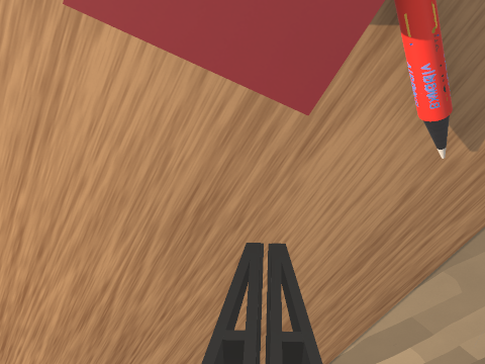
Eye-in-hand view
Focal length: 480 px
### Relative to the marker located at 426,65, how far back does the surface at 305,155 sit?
4.0 cm.

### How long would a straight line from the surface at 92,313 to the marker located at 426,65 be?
21.6 cm.

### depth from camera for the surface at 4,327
28.4 cm.

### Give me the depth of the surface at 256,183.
21.0 cm.

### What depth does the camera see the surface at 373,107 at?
18.4 cm.

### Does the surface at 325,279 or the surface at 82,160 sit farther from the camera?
The surface at 325,279.

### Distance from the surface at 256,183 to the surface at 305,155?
2.6 cm.

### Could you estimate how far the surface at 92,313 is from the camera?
27.3 cm.

